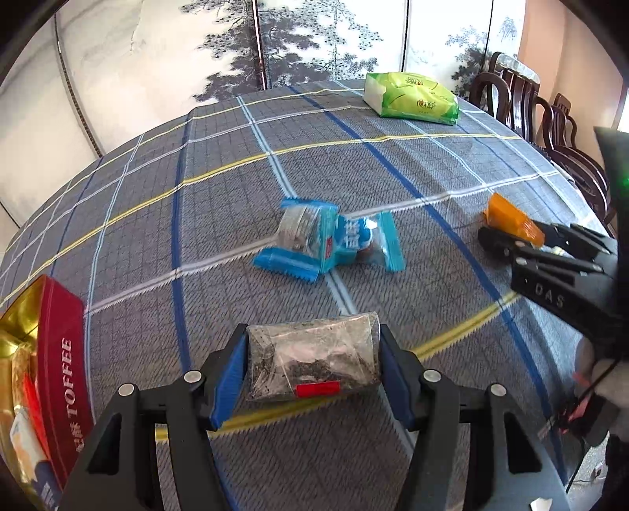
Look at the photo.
- how far away is the surface at x=199, y=177 from the camera in this shot
Roughly is fine.
- 22 centimetres
- Distance of the surface at x=352, y=143 from the lens? Roughly is fine.
- 24 centimetres
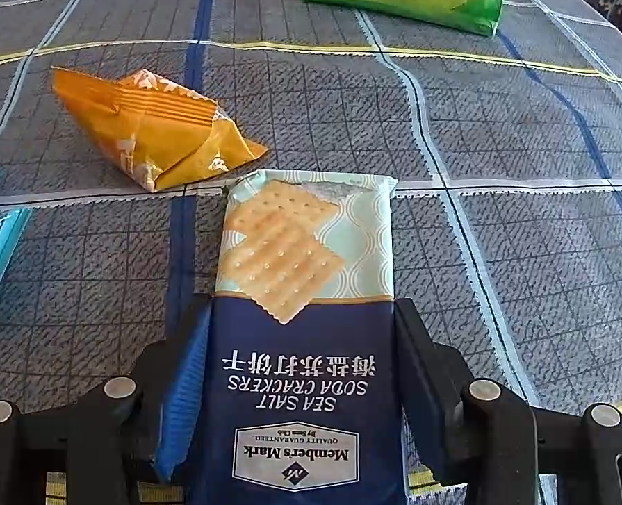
- how far away is the surface at x=190, y=454 from the camera in this shot
Roughly is fine.
- 9 centimetres
- Distance of the surface at x=256, y=130 from the lens? Roughly is fine.
- 18 centimetres
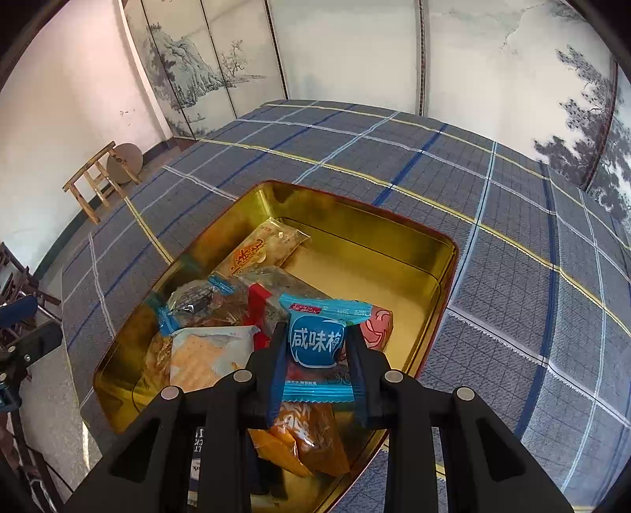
- how far away is the surface at x=288, y=170 from the camera in this shot
Roughly is fine.
- 30 centimetres
- Distance of the surface at x=218, y=176 from the lens? Roughly is fine.
- 33 centimetres
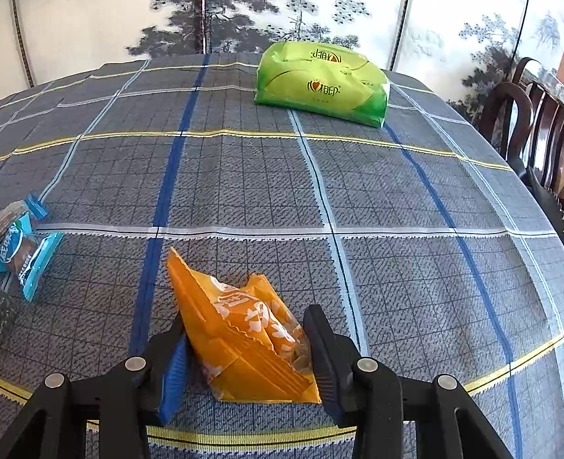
- how far away is the surface at x=386, y=227 from the camera in this shot
Roughly is fine.
- 18 centimetres
- Distance of the surface at x=403, y=171 from the lens? Roughly is fine.
- 23 centimetres
